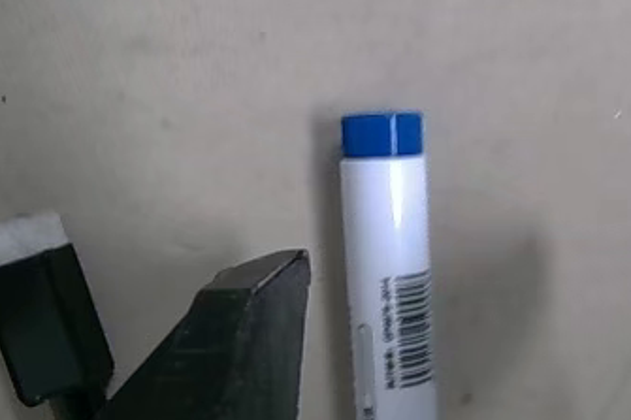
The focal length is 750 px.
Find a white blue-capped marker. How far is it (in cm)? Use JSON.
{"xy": [388, 334], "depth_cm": 12.2}
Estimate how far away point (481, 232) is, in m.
0.137
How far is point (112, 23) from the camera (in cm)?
12.8
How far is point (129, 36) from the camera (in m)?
0.129
